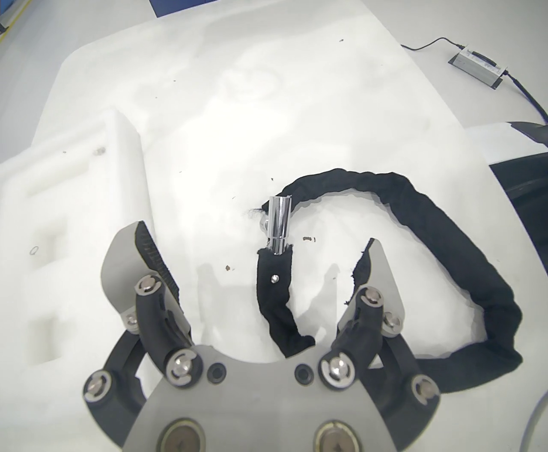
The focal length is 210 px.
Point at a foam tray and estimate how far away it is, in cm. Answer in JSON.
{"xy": [67, 179], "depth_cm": 22.6}
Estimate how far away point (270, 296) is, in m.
0.166
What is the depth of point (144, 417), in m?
0.049
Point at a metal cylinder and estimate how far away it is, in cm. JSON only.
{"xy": [278, 221], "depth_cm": 16.8}
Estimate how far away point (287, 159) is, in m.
0.232
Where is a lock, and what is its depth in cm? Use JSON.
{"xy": [432, 213], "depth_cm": 16.7}
